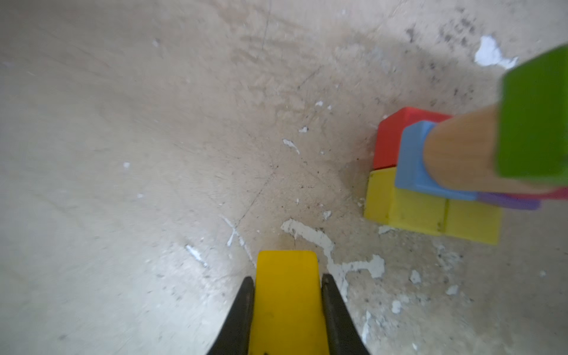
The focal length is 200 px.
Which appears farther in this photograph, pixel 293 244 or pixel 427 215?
pixel 293 244

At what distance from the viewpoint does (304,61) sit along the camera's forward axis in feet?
0.445

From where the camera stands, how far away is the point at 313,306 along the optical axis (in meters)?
0.083

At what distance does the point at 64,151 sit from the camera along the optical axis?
0.412ft

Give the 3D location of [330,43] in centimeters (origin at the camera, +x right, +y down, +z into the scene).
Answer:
(3.3, -8.5, 13.7)

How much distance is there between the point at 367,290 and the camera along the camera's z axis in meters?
0.130

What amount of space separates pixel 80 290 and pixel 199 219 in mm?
82

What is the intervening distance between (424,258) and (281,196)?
0.337 ft

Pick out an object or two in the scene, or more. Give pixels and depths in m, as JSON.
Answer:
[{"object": "yellow block", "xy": [287, 310], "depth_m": 0.083}]

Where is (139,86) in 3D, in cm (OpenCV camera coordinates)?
(-9.3, -5.5, 13.0)

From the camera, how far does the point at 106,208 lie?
0.125 metres

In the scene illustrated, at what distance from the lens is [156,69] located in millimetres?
131

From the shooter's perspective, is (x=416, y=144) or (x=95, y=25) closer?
(x=416, y=144)

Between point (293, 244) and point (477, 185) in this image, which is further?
point (293, 244)

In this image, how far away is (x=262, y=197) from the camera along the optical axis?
0.425ft

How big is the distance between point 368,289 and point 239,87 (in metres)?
0.150

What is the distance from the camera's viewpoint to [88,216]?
0.408ft

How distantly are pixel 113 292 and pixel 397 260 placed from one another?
0.594 feet
